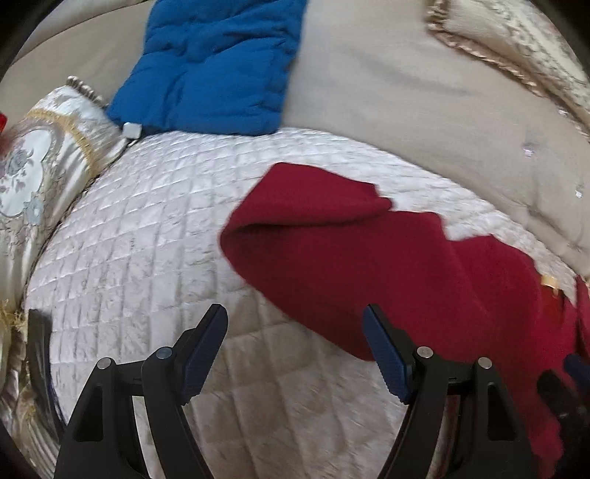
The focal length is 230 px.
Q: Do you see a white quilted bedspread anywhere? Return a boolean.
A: true
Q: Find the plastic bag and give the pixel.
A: I can't tell, because I don't see any plastic bag.
